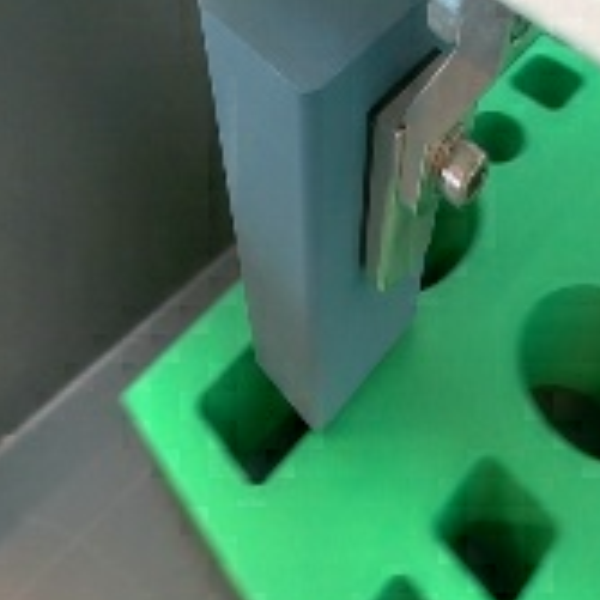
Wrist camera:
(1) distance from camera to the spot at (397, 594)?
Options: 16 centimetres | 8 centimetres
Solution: 16 centimetres
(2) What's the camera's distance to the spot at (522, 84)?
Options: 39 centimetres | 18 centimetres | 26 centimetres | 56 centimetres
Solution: 26 centimetres
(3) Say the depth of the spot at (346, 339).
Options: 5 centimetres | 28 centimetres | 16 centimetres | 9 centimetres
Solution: 16 centimetres
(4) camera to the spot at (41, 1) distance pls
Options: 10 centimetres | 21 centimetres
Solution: 21 centimetres
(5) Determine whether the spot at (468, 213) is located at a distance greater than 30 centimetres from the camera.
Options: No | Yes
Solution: No
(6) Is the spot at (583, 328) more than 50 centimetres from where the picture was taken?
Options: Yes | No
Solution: No
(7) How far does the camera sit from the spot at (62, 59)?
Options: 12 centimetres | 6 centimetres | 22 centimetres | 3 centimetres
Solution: 22 centimetres
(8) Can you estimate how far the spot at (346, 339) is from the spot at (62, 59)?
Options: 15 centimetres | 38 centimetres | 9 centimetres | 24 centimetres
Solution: 15 centimetres
